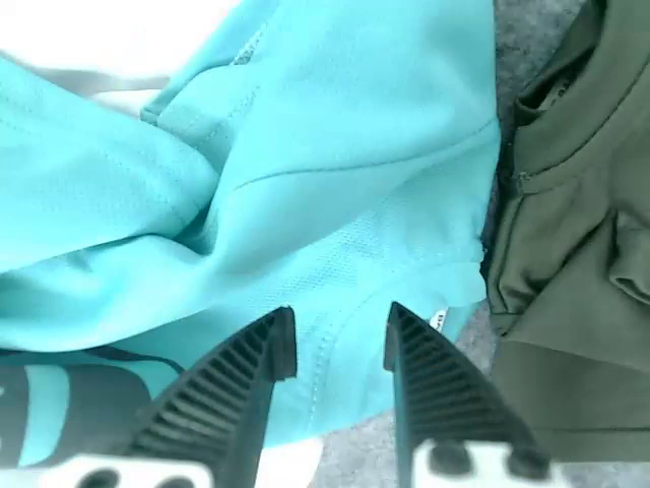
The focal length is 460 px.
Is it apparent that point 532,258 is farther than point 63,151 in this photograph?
Yes

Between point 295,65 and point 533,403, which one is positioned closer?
point 295,65

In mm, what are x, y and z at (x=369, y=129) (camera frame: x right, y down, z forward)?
(12, -30, 119)

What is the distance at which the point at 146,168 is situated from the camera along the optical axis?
0.125m

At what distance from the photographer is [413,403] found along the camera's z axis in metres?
0.092

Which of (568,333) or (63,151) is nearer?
(63,151)

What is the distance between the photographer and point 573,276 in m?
0.190

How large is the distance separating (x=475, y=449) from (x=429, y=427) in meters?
0.011

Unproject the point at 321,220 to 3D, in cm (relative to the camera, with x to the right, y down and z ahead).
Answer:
(-0.1, -0.7, 11.9)

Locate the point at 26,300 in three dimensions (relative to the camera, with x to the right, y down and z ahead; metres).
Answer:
(-0.079, 0.014, 0.122)

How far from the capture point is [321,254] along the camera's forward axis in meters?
0.155

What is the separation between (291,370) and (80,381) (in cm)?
5.6

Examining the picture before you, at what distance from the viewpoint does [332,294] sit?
0.528 feet

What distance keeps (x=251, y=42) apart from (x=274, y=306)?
3.41 inches

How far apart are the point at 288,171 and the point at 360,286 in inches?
2.42

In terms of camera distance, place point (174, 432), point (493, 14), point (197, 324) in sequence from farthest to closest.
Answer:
point (197, 324)
point (493, 14)
point (174, 432)

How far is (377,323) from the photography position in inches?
6.55

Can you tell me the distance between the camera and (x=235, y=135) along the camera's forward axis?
0.459ft

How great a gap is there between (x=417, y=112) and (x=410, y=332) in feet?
0.192

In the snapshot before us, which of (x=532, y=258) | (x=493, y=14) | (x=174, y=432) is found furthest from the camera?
(x=532, y=258)

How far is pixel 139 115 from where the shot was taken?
0.499ft

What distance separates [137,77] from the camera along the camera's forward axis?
0.152 m

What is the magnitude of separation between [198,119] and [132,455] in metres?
0.098
